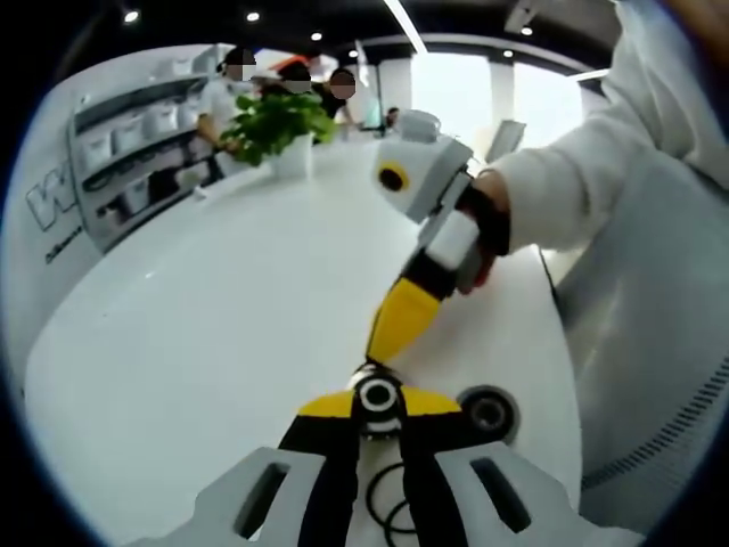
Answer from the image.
Relative to the camera, the spot at pixel (256, 303) sits at a depth of 22.0 cm.
A straight line from the spot at pixel (193, 124) to the spot at pixel (476, 353) would be 241.0 cm long.
Seen from the camera, of the spot at pixel (553, 358) and the spot at pixel (199, 172) the further one is the spot at pixel (199, 172).
Measured from the camera, the spot at pixel (193, 124) sits behind the spot at pixel (310, 278) by 107.5 cm.
The range from the camera to the spot at pixel (476, 353) is 15.8 cm.
